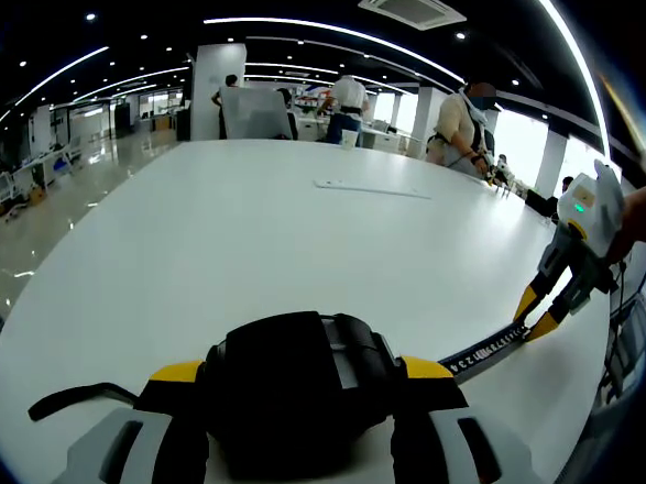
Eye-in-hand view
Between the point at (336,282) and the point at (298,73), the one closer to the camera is the point at (336,282).
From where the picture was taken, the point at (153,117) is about 3.687 m away.
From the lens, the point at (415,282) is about 0.253 m away.
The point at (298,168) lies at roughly 0.584 m from the camera.
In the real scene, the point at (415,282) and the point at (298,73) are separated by 6.742 m, point to point.
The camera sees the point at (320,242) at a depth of 0.291 m.
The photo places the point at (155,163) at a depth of 0.540 m.
